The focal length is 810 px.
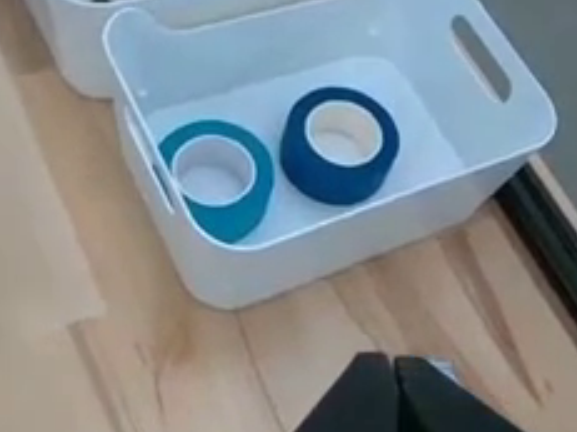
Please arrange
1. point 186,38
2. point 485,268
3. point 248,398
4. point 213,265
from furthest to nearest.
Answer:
1. point 485,268
2. point 186,38
3. point 248,398
4. point 213,265

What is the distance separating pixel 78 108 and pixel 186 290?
0.122 m

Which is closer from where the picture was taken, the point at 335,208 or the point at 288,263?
the point at 288,263

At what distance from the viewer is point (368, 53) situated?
0.495m

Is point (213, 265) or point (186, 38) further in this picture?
point (186, 38)

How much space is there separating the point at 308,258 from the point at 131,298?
0.091 m

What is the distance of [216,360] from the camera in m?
0.391

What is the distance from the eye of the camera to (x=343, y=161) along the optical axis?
1.434 ft

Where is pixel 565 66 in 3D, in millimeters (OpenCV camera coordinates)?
(596, -320, 1736)

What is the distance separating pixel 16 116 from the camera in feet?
1.443

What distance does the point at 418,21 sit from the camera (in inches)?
18.30

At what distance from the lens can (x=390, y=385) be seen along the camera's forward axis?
0.300 ft

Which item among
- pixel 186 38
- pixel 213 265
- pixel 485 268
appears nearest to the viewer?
pixel 213 265

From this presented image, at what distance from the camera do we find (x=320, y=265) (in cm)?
39.8

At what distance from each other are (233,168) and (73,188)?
0.272 feet

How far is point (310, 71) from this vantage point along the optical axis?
484mm

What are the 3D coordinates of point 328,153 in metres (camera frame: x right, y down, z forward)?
(0.022, -0.033, 0.438)

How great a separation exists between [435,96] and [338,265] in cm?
12.9

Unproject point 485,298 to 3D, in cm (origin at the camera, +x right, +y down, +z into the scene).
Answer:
(10.7, 4.5, 43.5)

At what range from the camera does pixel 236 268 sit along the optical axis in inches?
13.87

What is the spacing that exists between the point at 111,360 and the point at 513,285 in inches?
8.54

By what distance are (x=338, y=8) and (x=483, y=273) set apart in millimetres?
166

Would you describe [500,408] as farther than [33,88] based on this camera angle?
No
